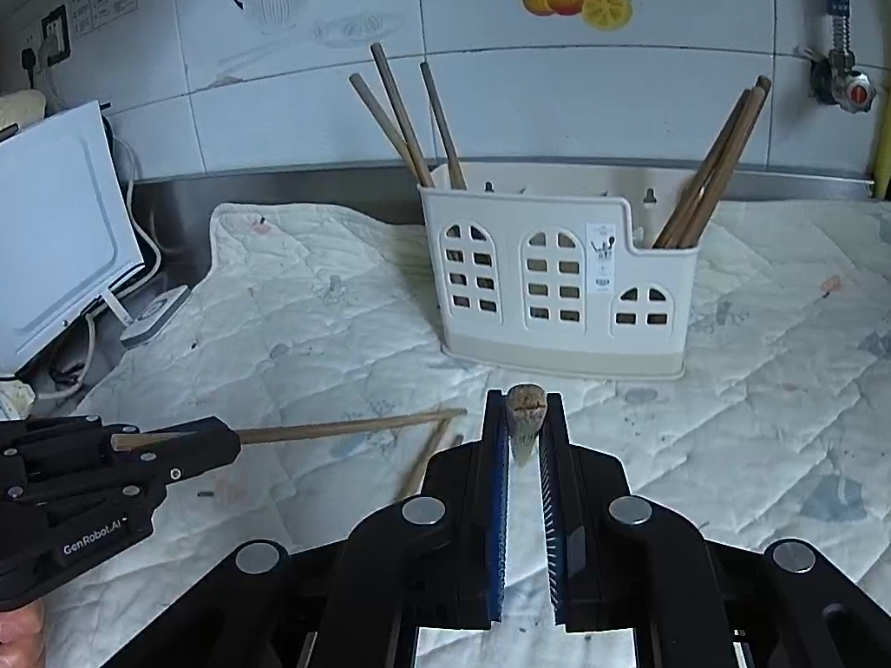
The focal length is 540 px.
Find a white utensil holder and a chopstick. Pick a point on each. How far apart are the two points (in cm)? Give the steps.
White utensil holder: pixel (549, 281), depth ≈ 36.7 cm
Chopstick: pixel (380, 58), depth ≈ 32.2 cm
Gap in the image plane ≈ 18.4 cm
Depth gap = 36.7 - 32.2 = 4.5 cm
Total distance = sqrt(gap in the image plane^2 + depth gap^2) = sqrt(18.4^2 + 4.5^2) = 18.9 cm
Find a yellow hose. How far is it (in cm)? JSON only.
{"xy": [887, 144], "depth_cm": 41.1}
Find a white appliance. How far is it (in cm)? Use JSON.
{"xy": [62, 211], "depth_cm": 46.5}
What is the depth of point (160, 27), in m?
0.516
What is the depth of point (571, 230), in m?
0.343
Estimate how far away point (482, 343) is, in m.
0.412
